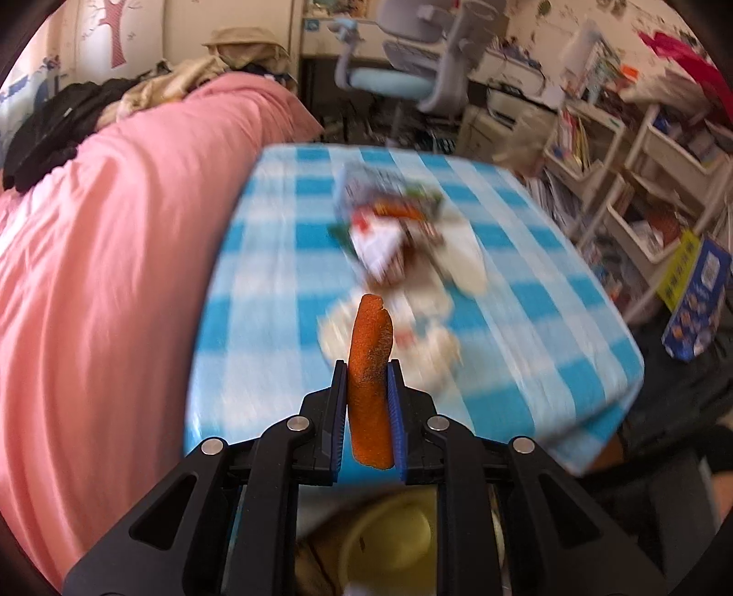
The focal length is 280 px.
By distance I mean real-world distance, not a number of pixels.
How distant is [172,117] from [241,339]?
544 millimetres

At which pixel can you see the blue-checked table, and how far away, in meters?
[257, 294], 0.234 meters

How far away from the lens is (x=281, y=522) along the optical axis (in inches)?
1.70

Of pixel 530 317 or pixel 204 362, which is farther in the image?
pixel 530 317

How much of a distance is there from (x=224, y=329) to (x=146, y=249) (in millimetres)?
106

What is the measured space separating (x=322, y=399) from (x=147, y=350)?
15.4 centimetres

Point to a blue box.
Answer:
(697, 312)

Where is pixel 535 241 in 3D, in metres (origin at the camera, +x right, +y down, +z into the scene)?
(0.253, -0.083, 0.357)

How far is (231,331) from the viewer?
0.206 m

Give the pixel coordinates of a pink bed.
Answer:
(115, 257)

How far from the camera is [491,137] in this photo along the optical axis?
1019 mm

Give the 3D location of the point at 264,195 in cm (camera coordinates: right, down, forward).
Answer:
(-13.0, -13.4, 33.5)

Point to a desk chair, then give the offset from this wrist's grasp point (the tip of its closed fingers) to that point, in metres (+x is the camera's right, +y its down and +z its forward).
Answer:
[403,69], offset (0.115, -0.699, 0.485)

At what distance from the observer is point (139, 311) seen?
163 millimetres

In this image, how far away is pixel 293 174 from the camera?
14.87 inches

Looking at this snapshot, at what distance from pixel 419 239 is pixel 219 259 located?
7.66 inches

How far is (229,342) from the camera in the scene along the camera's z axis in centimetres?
20.0

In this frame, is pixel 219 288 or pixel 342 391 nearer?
pixel 342 391

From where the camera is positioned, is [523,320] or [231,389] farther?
[523,320]

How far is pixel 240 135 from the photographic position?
392 millimetres

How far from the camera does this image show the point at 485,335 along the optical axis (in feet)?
0.782
